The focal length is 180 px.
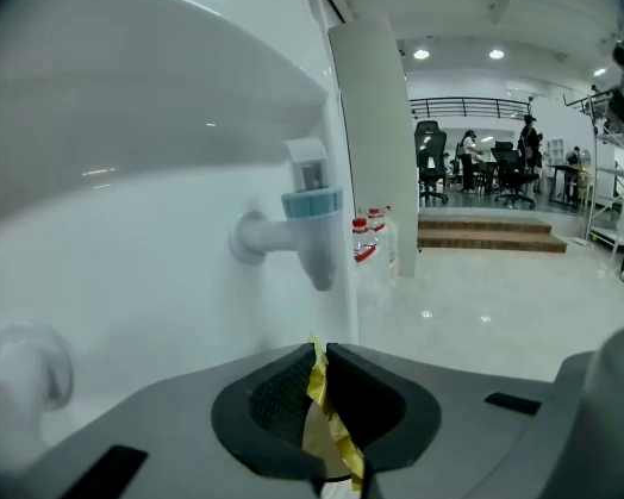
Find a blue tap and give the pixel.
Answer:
(310, 210)

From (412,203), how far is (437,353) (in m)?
0.90

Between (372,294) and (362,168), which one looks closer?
(372,294)

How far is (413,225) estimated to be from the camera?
1.11m

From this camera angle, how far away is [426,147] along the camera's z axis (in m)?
2.24

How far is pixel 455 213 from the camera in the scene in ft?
6.47

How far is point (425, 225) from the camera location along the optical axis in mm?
1932

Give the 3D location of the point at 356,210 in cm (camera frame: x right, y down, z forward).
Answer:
(31.9, -28.5, 125.5)

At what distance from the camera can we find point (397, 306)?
97.4 cm

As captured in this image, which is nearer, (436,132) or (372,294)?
(372,294)

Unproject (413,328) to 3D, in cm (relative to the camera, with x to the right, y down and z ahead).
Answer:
(52.4, 40.3, 79.7)

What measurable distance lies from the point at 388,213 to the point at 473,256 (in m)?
1.07

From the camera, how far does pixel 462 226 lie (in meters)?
1.73

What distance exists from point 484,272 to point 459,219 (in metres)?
0.97

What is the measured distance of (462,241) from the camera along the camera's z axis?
1.52 meters

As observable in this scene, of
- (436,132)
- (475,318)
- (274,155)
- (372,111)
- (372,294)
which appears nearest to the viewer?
(274,155)

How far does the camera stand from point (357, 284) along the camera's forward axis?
517 millimetres

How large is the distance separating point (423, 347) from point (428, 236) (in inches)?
55.58
